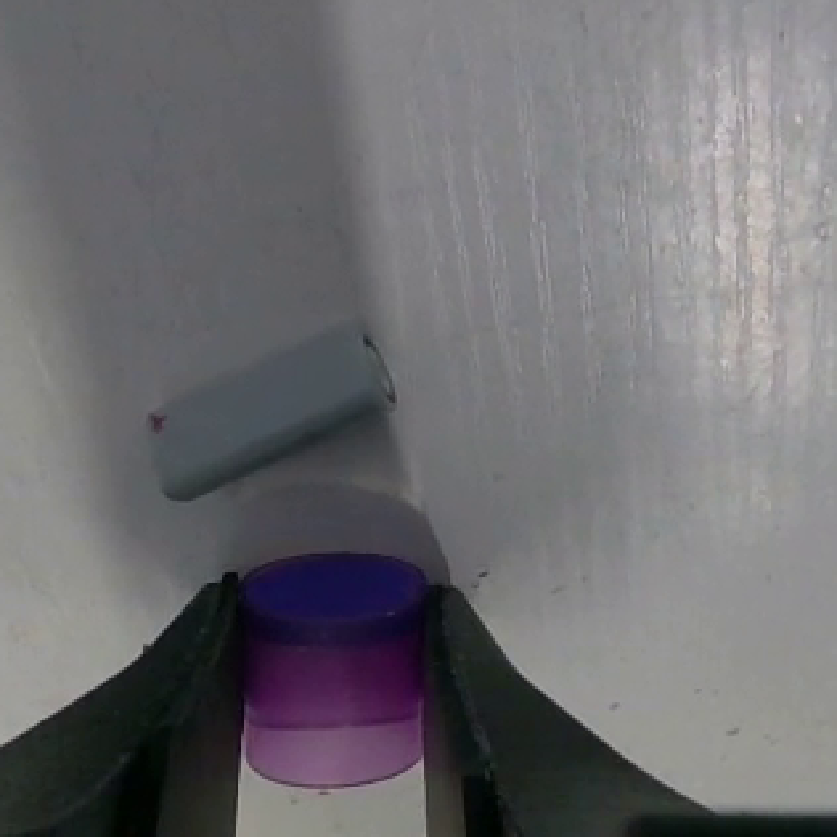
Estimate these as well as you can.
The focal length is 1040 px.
Input: how long is the grey cap at pixel column 274, row 411 actually, not in the image
Report lengths in centimetres. Round it.
Output: 3 cm
Input: how far away is the grey cap at pixel column 274, row 411 from the camera in this shot
Report lengths in centimetres. Round it.
Output: 13 cm
Input: What's the as-the-crow-flies distance from the grey cap at pixel column 274, row 411 to the purple cap at pixel column 329, row 682? Report lengths in centimetres. Round it.
Output: 4 cm
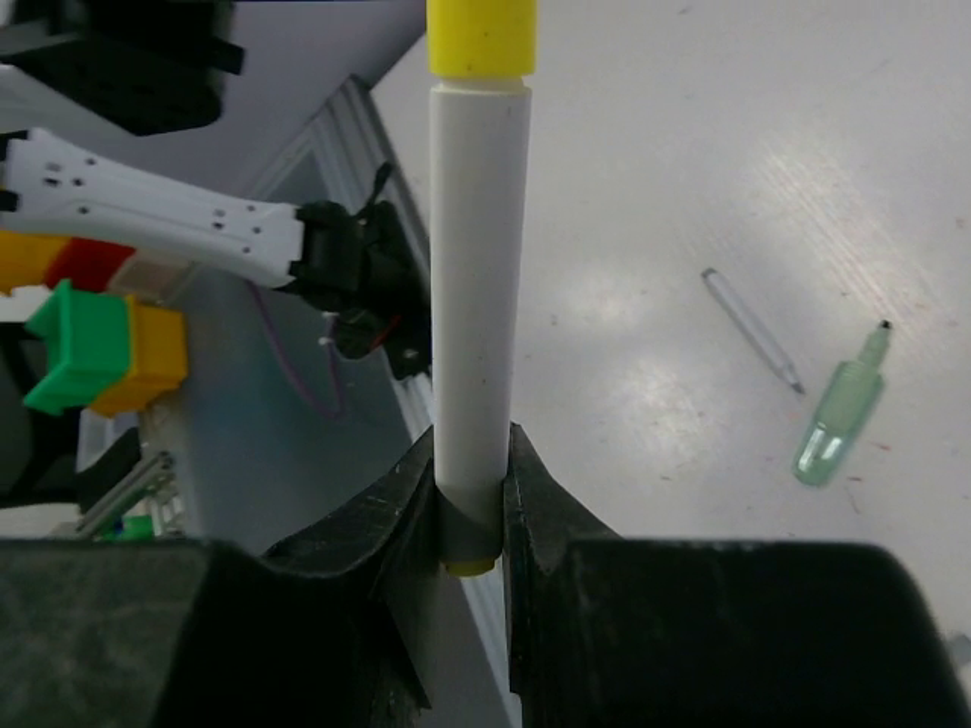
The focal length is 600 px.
Input: how long is the green pen at pixel column 839, row 422 actually, not in the image
Report lengths in centimetres. Round it.
Output: 12 cm
Input: how far away is the green pen at pixel column 839, row 422 from the camera in this shot
Report lengths in centimetres. Round it.
Output: 38 cm
Input: What's the as-the-crow-flies distance from the green pen at pixel column 839, row 422 to the yellow cap at pixel column 481, row 37? Report lengths in centimetres. Round it.
Output: 39 cm
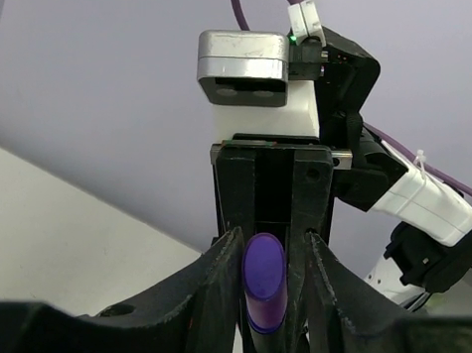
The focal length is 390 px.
Input: how far away is the cap from the camera in this shot
Report lengths in centimetres. Round it.
Output: 13 cm
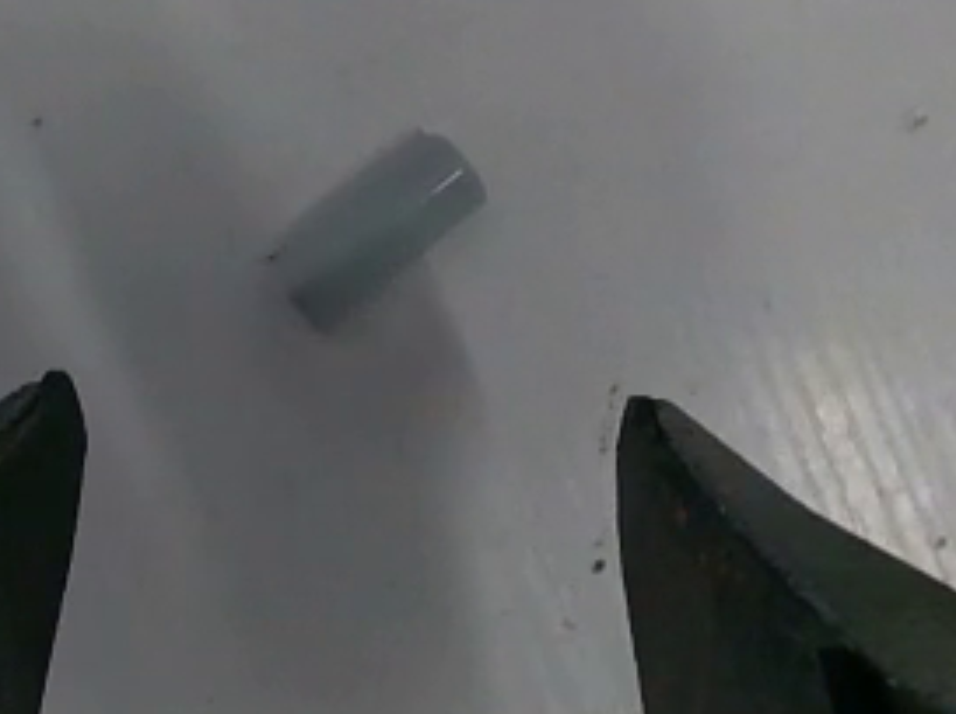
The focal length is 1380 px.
Input: how far away is the grey pen cap from the camera in this shot
Report lengths in centimetres. Round it.
Output: 19 cm
